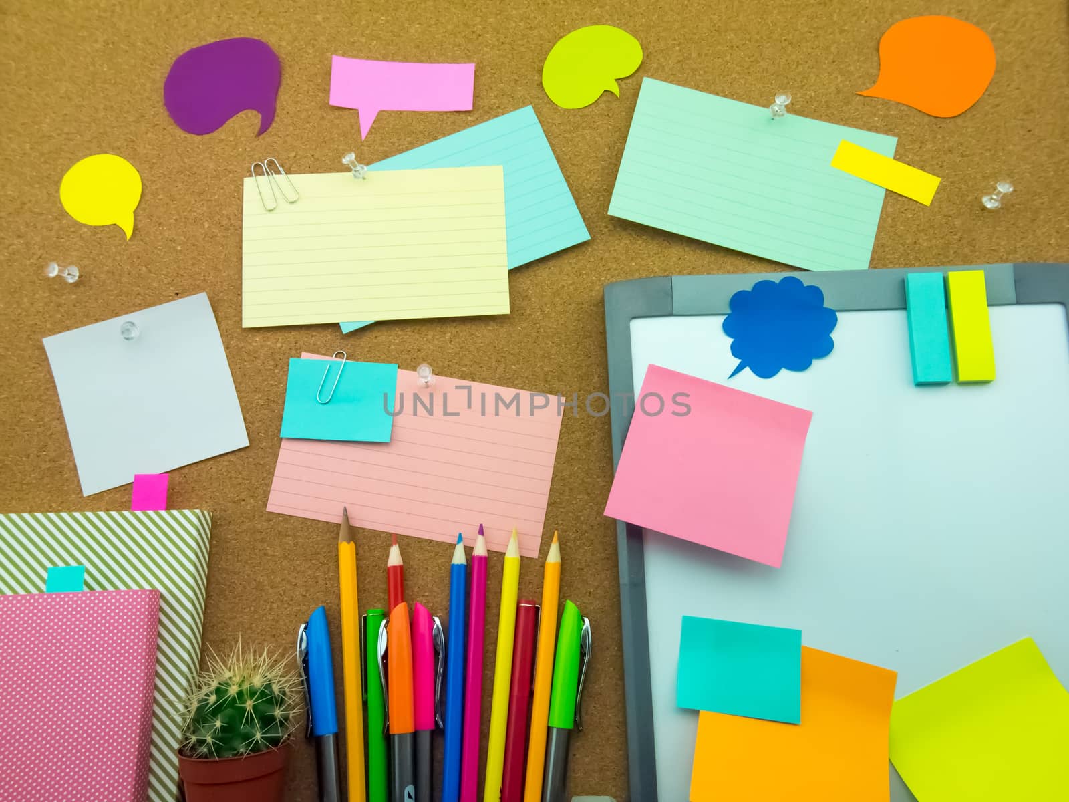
Measured along its longest side, the orange speech bubble cutout at pixel column 935, row 64 is about 0.068m.
The width across the white sticky note at pixel column 147, row 393 works out to 0.075m.
Along the camera's viewing axis, the orange speech bubble cutout at pixel column 935, row 64 is 0.425m out.
